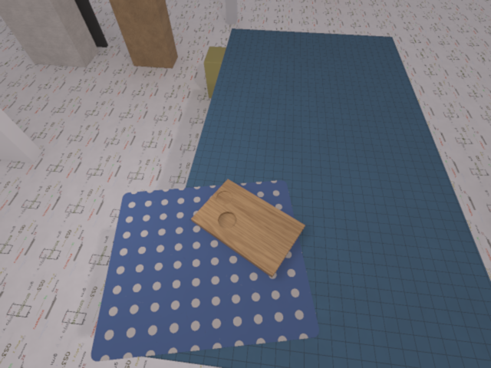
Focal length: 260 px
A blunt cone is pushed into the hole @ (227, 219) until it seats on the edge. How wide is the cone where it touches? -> About 42 millimeters
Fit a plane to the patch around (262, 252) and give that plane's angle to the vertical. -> About 90 degrees
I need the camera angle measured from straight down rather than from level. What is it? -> About 34 degrees
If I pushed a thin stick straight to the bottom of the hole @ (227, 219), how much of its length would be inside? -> About 8 millimeters
